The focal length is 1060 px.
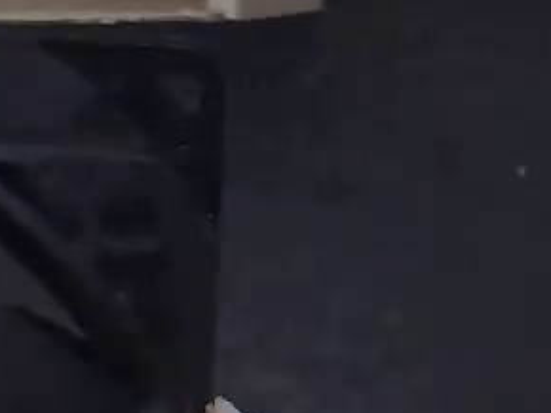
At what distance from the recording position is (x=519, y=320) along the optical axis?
1.009ft

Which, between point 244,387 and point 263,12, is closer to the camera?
point 263,12

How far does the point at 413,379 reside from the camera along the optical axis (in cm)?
32.0

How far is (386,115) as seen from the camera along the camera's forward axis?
307 millimetres

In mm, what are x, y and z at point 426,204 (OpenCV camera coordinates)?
(45, -1, 309)

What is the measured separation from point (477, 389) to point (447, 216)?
0.055 m

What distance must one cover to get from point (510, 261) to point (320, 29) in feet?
0.291

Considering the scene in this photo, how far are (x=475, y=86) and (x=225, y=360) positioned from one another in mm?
119

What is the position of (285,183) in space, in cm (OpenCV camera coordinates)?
(0.3, -0.7, 31.9)

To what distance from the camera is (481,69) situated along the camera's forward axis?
0.296 metres

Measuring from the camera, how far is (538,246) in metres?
0.302

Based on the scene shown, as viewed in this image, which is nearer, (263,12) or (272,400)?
(263,12)

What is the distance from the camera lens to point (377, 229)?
31.4 centimetres

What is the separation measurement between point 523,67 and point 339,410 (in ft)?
0.402

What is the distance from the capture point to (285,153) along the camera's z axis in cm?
31.7

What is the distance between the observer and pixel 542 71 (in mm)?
292

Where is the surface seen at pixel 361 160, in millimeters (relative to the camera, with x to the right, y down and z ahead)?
(26, -14, 311)

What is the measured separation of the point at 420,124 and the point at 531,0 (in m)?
0.051

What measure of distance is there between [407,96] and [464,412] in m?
0.099

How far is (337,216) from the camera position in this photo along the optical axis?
317mm
